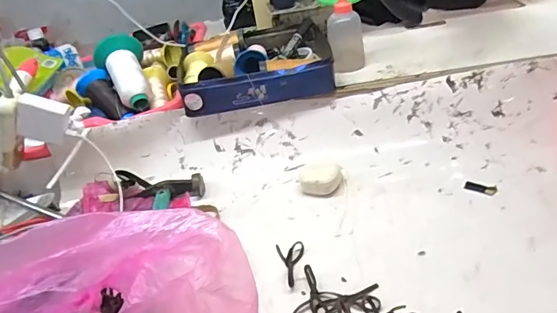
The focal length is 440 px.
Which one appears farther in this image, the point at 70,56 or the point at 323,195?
the point at 70,56

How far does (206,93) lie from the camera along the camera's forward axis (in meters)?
0.69

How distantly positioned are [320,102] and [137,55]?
35.9 centimetres

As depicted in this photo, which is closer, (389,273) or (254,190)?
(389,273)

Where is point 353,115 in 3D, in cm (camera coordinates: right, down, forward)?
(12.2, -6.7, 72.1)

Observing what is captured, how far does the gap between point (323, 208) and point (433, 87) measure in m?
0.28

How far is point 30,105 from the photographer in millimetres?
660

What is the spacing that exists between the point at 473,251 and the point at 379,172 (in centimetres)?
19.2

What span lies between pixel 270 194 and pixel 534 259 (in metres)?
0.36

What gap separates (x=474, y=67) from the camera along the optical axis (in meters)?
0.72

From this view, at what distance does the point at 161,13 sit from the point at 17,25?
63.2 cm

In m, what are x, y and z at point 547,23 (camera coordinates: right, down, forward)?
(0.498, -0.246, 0.819)

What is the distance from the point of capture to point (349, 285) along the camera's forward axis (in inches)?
20.11

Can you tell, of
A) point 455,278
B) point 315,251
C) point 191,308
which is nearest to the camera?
point 191,308

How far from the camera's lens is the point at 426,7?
37.88 inches

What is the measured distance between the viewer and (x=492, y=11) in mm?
903

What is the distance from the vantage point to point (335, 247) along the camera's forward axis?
0.56 metres

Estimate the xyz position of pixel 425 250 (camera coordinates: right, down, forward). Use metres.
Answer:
(0.178, 0.114, 0.534)

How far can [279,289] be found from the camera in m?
0.52

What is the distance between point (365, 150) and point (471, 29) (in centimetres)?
34.1

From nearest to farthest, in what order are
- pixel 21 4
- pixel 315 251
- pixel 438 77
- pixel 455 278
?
pixel 455 278 → pixel 315 251 → pixel 438 77 → pixel 21 4

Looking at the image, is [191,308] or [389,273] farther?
[389,273]

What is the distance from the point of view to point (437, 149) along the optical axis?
27.51 inches
